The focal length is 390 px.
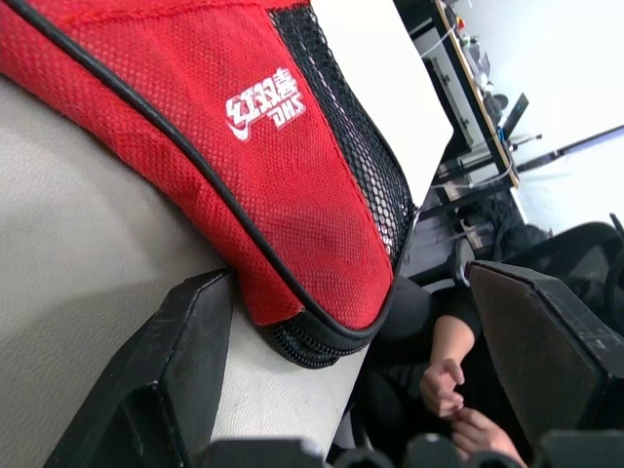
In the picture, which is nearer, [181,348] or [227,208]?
[181,348]

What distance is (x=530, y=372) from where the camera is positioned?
7.6 cm

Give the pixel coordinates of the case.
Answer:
(301, 341)

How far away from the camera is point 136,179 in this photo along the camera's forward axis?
9.5cm

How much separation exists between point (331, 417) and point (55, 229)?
10.6cm

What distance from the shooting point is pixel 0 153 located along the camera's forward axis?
0.08 metres

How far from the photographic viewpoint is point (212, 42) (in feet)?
0.36

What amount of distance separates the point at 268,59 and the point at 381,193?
2.90 inches

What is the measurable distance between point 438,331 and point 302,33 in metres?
0.72

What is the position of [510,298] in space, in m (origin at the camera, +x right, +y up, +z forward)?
(0.044, -0.014, 0.085)

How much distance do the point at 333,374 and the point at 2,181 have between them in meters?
0.12

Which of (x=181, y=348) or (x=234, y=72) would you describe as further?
(x=234, y=72)

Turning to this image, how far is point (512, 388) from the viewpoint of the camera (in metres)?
0.08

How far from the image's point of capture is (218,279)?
0.283ft

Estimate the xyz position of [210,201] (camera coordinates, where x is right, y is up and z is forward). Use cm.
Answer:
(-2.5, 0.8, 9.3)

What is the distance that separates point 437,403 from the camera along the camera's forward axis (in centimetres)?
59.6

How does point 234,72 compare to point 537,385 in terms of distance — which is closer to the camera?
point 537,385

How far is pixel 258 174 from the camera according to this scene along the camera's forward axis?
4.20 inches
